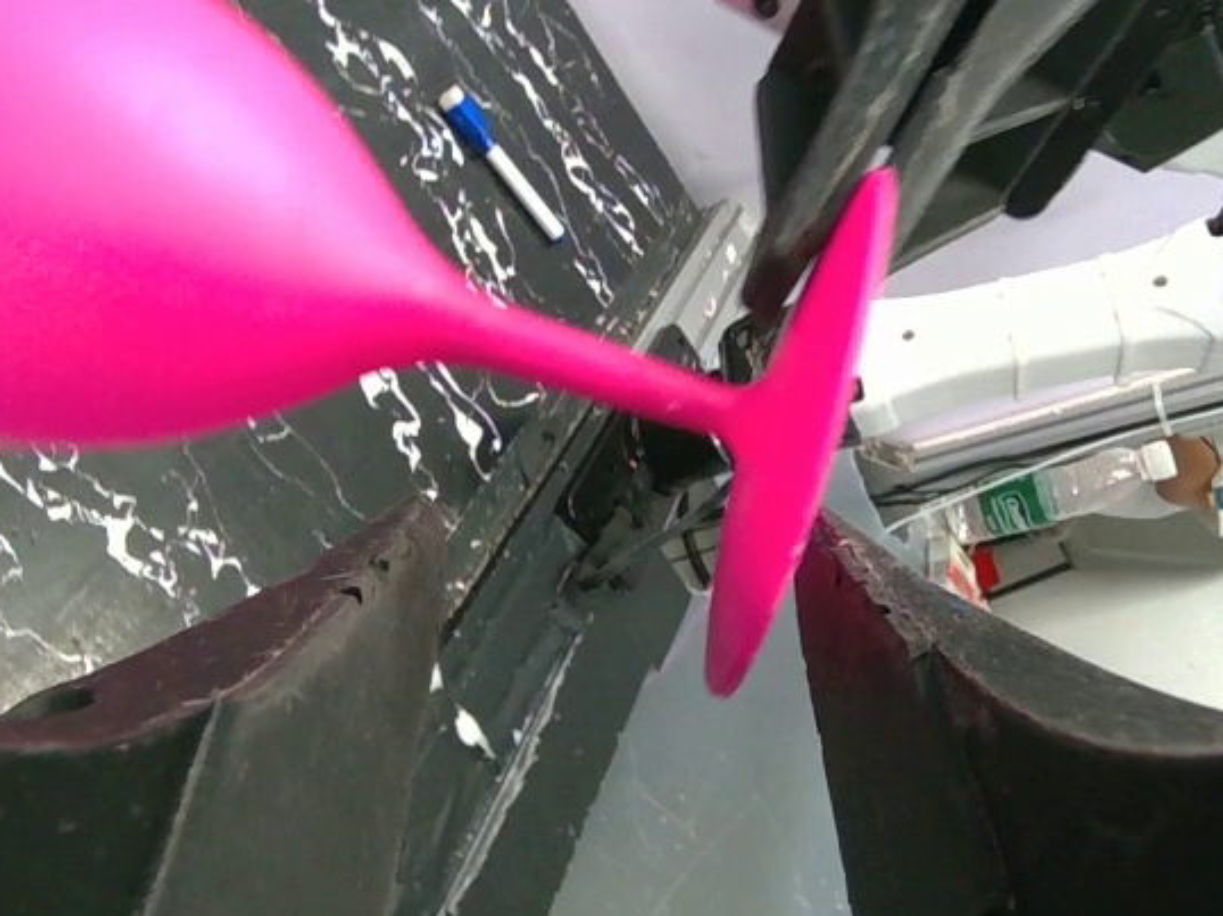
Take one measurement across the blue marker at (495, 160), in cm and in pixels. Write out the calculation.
True span ≈ 10.8 cm
Endpoints: (448, 91), (553, 243)
Span in the image = √((553 - 448)² + (243 - 91)²) = 185 px
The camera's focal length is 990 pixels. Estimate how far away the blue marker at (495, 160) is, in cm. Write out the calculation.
Distance = focal length × true span / span in the image = 990 × 10.8 / 185 = 57.8 cm
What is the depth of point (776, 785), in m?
0.626
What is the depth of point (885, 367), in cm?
49.6
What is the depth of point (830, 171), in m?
0.133
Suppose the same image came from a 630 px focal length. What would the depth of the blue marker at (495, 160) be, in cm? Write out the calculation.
Distance = focal length × true span / span in the image = 630 × 10.8 / 185 = 36.8 cm
